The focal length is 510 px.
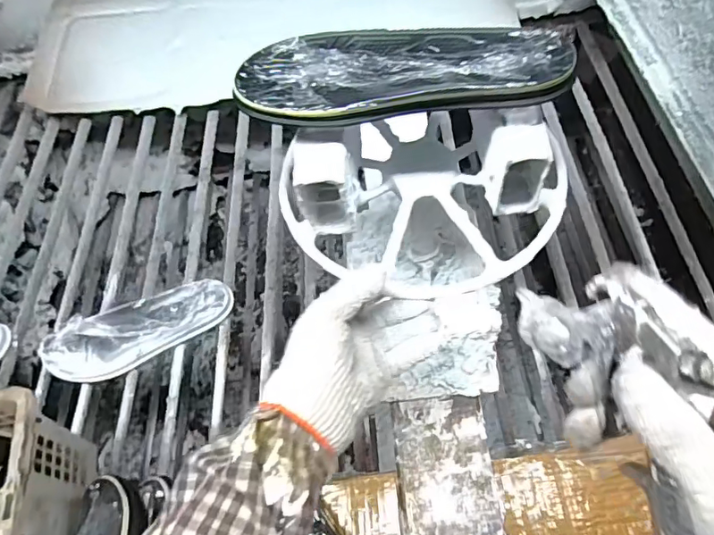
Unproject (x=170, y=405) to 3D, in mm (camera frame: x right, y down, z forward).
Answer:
(-260, 194, 749)

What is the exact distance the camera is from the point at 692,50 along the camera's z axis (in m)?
0.638

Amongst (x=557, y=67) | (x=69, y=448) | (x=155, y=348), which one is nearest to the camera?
(x=557, y=67)

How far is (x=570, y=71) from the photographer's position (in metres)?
0.380

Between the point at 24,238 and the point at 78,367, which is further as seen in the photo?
the point at 24,238

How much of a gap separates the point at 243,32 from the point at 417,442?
3.018ft

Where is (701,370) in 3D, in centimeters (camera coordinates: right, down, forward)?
(15.3, 4.5, 21.4)

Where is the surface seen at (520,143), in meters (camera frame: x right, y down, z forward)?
(0.137, -0.103, 0.416)

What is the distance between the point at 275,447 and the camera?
341mm

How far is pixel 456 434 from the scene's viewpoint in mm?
593

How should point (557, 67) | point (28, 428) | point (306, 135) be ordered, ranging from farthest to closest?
point (28, 428) → point (306, 135) → point (557, 67)

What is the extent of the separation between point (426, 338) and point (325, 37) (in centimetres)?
27.5

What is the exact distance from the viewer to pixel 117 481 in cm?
57.7

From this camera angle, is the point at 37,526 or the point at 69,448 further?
the point at 69,448

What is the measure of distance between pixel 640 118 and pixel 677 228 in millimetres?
243

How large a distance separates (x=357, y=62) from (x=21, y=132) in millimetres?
1000

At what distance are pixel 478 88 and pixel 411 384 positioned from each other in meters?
0.367

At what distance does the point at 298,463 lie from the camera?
342 millimetres

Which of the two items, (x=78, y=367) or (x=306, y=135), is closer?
(x=306, y=135)

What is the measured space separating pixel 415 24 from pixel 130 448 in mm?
1174

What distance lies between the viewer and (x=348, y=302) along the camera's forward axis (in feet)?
1.287

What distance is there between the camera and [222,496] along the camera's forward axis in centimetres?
33.3

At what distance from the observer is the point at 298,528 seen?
1.106ft
